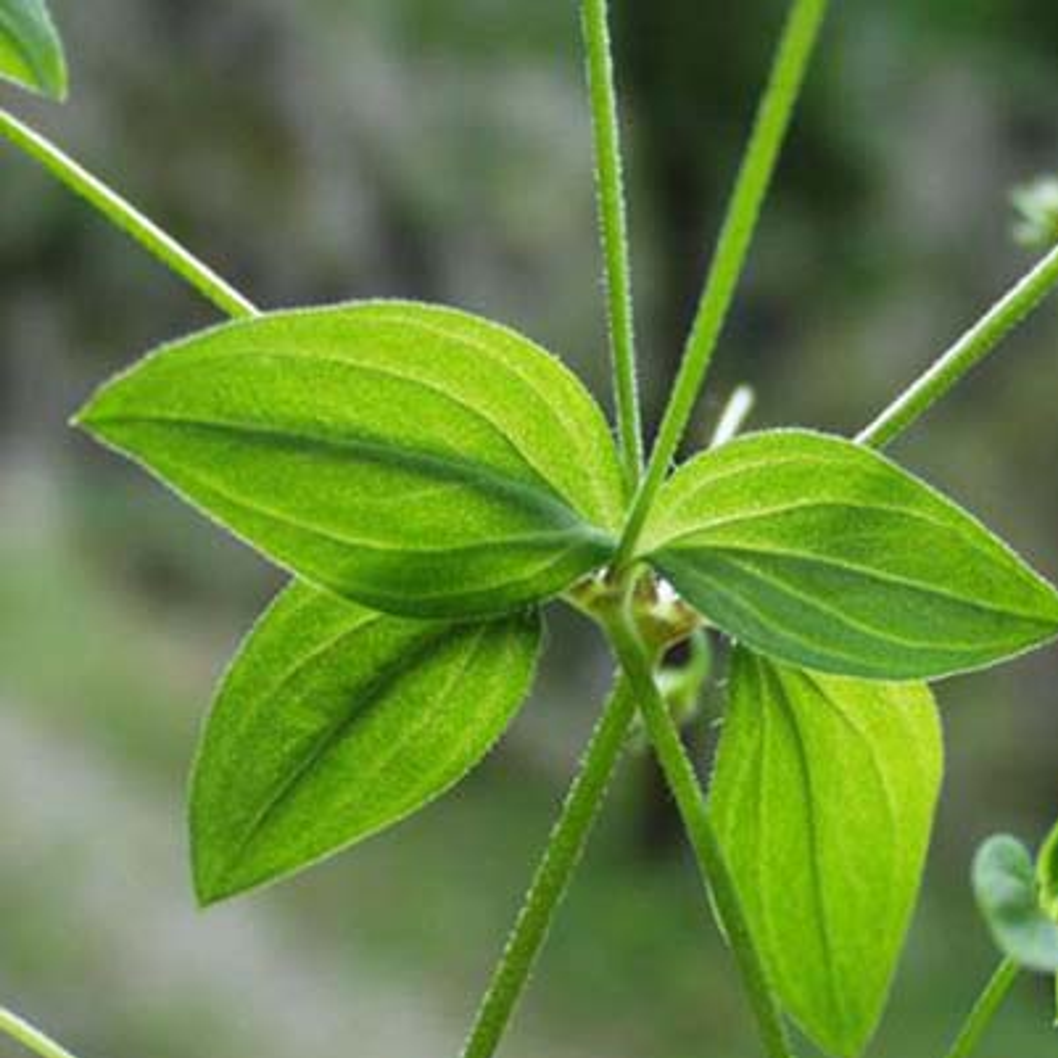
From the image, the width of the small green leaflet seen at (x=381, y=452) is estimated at 11 millimetres.
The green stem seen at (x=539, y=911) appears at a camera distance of 127 millimetres.
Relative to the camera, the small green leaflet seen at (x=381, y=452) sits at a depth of 121 millimetres.
